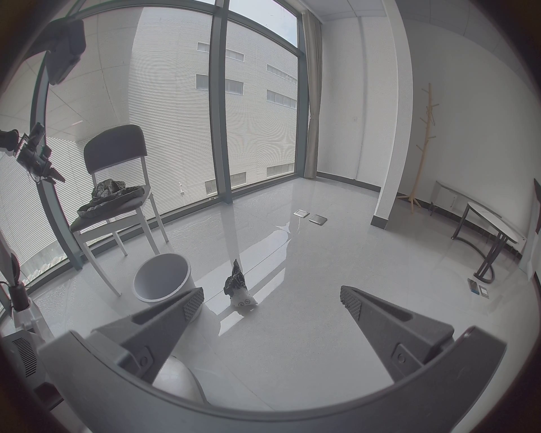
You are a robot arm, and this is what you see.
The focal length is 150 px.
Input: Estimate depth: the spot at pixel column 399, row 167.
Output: 32.8 inches
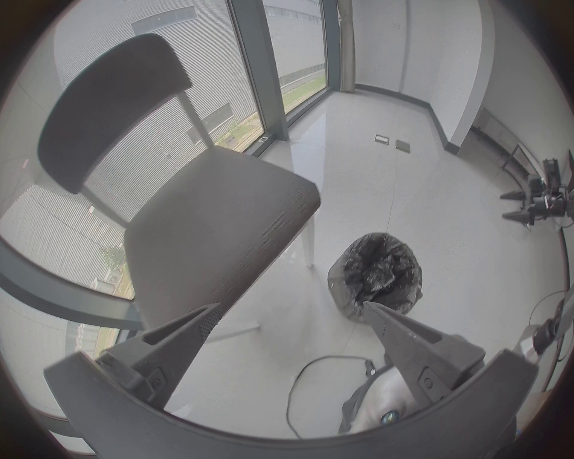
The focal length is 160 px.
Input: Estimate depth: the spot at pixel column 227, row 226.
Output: 8.8 inches
